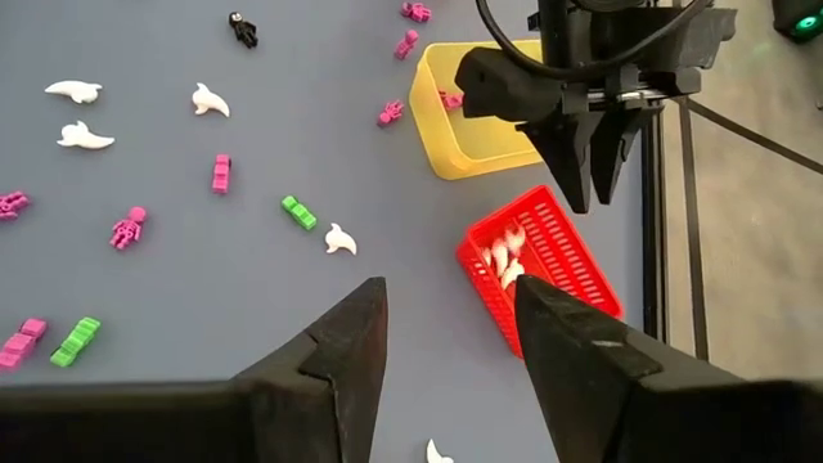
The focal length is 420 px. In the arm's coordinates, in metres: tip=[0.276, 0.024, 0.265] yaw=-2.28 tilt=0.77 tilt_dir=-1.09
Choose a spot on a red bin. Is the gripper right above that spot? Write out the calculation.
Red bin: pixel (556, 257)
Going straight down, the gripper lands at: (313, 356)
Error right in the image ≈ 0.239 m
Error up in the image ≈ 0.102 m
Image right, in the arm's axes = (cos(yaw), sin(yaw)) = (cos(-2.28), sin(-2.28)) = (-0.651, -0.759)
Image up, in the arm's axes = (-sin(yaw), cos(yaw)) = (0.759, -0.651)
Move = error right * image right + error up * image up = 0.239 * (-0.651, -0.759) + 0.102 * (0.759, -0.651) = (-0.078, -0.248) m
Target = tip + move = (0.276, 0.024) + (-0.078, -0.248) = (0.198, -0.224) m
Distance to move = sqrt((-0.078)^2 + (-0.248)^2) = 0.260 m
Lined up (within 0.02 m)? 0.260 >= 0.02, so no
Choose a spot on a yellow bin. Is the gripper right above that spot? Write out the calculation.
Yellow bin: pixel (476, 147)
Going straight down, the gripper lands at: (313, 356)
Error right in the image ≈ 0.161 m
Error up in the image ≈ 0.227 m
Image right, in the arm's axes = (cos(yaw), sin(yaw)) = (cos(-2.28), sin(-2.28)) = (-0.651, -0.759)
Image up, in the arm's axes = (-sin(yaw), cos(yaw)) = (0.759, -0.651)
Move = error right * image right + error up * image up = 0.161 * (-0.651, -0.759) + 0.227 * (0.759, -0.651) = (0.067, -0.270) m
Target = tip + move = (0.276, 0.024) + (0.067, -0.270) = (0.343, -0.246) m
Distance to move = sqrt(0.067^2 + (-0.270)^2) = 0.278 m
Lined up (within 0.02 m)? 0.278 >= 0.02, so no
